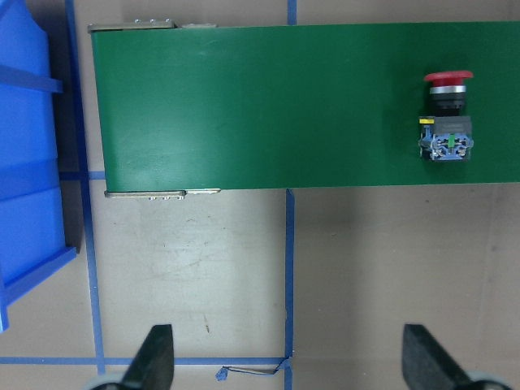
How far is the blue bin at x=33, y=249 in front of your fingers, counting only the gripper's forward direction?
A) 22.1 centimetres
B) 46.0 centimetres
A
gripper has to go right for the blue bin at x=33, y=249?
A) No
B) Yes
A
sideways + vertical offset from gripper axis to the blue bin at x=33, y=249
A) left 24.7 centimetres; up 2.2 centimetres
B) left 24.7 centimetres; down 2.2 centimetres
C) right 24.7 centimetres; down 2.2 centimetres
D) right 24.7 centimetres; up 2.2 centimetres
B
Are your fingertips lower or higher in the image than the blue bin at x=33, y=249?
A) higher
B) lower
B
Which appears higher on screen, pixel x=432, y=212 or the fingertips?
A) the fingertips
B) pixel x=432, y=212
B
